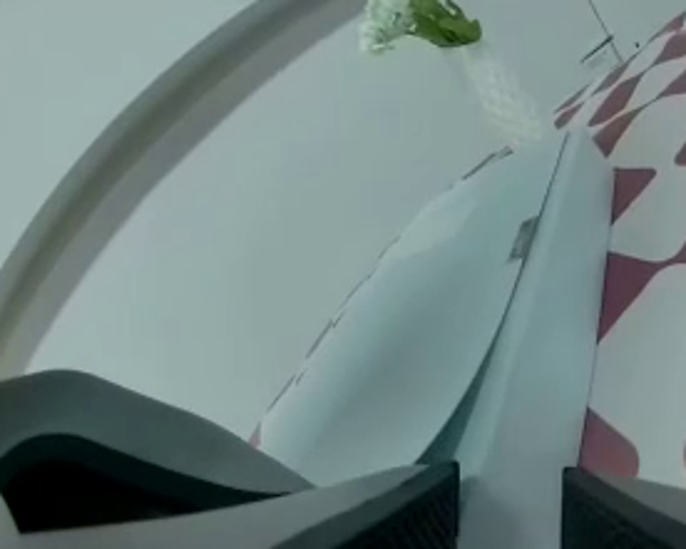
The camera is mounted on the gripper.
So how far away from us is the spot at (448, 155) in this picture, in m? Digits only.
1.214
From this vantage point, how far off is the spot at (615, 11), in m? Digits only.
1.063
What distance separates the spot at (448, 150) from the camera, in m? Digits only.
1.213
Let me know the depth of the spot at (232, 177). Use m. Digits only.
1.156
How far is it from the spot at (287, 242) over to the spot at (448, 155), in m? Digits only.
0.587
